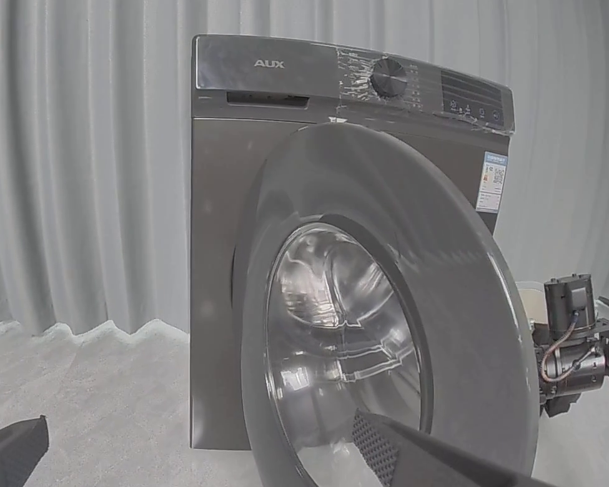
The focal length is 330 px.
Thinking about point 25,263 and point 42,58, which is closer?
point 42,58

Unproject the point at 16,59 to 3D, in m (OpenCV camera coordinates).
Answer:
(-0.816, -0.599, 0.646)

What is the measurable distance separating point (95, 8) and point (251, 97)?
0.742 metres

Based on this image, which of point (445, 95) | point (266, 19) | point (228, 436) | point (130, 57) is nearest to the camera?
point (445, 95)

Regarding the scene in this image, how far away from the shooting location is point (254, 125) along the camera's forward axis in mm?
467

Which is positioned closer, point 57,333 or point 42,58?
point 42,58

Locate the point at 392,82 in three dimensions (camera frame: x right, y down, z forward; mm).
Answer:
(146, -243, 491)

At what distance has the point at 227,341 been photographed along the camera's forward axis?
1.844 feet

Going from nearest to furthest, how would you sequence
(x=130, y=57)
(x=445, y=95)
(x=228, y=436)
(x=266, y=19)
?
(x=445, y=95) < (x=228, y=436) < (x=130, y=57) < (x=266, y=19)

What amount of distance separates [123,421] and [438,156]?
917mm

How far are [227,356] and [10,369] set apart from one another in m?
0.787

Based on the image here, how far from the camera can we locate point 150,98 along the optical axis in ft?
2.799

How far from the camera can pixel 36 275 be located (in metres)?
0.851

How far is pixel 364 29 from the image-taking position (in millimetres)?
972

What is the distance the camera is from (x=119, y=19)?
2.385ft

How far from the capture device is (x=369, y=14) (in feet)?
3.124

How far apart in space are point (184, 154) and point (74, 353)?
0.760m

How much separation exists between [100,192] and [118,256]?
21.9cm

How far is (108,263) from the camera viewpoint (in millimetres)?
941

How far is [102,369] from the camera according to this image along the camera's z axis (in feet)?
2.715

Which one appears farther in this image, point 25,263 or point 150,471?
point 25,263

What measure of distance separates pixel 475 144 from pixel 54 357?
4.144 feet

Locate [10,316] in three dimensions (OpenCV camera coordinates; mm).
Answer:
(-1096, 282, 877)
